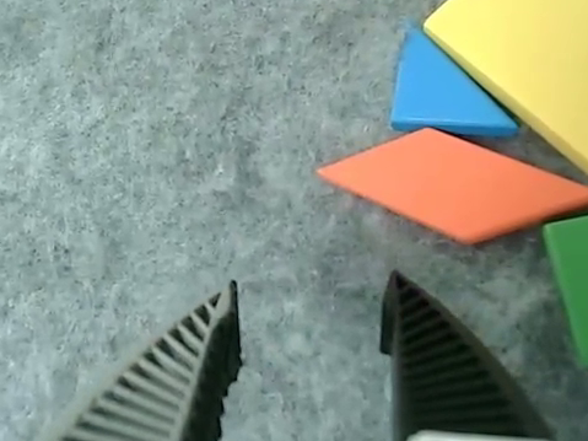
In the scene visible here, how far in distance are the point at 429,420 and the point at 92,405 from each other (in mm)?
52

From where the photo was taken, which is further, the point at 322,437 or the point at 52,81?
the point at 52,81

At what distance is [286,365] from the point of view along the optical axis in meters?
0.157

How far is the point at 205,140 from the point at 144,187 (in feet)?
0.085

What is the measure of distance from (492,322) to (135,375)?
0.090 meters

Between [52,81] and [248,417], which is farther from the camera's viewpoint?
[52,81]

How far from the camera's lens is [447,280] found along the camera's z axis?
0.483 feet

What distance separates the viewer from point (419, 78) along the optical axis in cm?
15.0

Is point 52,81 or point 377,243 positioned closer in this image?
point 377,243

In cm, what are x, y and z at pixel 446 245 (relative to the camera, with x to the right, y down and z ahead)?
(4.0, 0.6, 14.8)

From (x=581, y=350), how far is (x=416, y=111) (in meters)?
0.069

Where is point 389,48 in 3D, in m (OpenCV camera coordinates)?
(0.028, -0.051, 0.165)

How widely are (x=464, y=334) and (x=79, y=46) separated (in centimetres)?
16.9

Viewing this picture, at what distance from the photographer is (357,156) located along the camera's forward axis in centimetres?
14.9

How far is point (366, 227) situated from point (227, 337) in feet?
0.191

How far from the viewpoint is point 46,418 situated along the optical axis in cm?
17.7

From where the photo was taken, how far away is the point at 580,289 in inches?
4.86

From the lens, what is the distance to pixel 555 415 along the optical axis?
13.4cm

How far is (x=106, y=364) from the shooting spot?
0.174 m

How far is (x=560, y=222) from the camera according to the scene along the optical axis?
0.420 feet

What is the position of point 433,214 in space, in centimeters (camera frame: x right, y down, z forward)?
(3.5, -0.2, 14.0)
